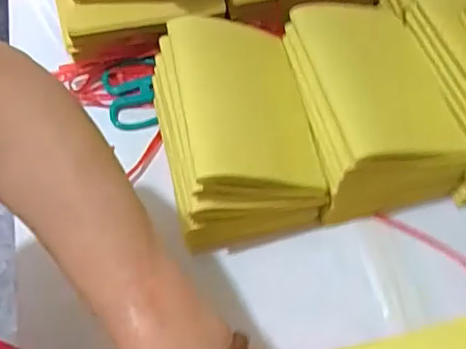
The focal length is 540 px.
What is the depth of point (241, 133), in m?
0.42
